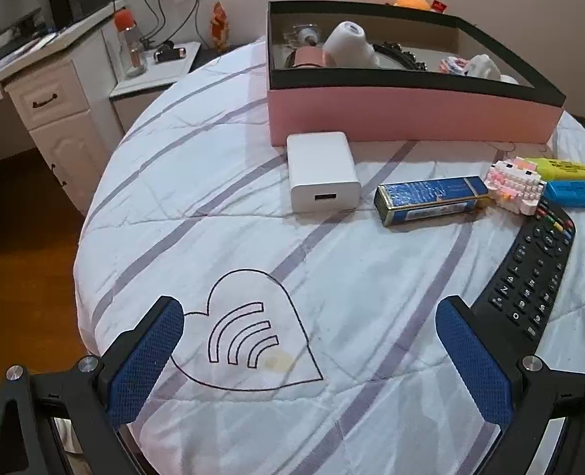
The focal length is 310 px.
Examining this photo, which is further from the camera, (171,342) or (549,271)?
(549,271)

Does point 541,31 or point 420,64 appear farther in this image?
point 541,31

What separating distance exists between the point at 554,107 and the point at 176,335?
33.8 centimetres

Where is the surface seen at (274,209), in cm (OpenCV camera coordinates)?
(-1.0, -1.6, 17.5)

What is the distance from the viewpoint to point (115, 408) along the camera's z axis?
60mm

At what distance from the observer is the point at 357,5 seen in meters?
0.306

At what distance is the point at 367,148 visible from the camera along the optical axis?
210 mm

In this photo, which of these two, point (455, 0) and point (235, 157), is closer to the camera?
point (235, 157)

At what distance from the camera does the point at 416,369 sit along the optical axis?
12.0cm

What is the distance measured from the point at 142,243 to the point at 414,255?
152mm

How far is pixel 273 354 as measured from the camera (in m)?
0.127

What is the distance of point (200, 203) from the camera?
0.178 meters

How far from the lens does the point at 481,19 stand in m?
1.034

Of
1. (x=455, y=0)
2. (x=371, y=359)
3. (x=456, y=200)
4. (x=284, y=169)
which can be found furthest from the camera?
(x=455, y=0)

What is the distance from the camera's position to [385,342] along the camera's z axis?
129 millimetres

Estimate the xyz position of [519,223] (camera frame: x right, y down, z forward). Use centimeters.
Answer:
(15.4, -0.6, 16.7)

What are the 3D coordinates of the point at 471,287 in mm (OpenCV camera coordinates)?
(95, 29, 142)

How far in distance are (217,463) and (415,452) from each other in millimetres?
81

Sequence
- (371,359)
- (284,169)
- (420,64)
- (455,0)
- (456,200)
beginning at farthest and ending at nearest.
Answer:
(455,0)
(420,64)
(284,169)
(456,200)
(371,359)

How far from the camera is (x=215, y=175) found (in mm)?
192

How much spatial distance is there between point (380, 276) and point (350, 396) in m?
0.062

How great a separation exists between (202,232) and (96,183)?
107.9 centimetres

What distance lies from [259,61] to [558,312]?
364mm
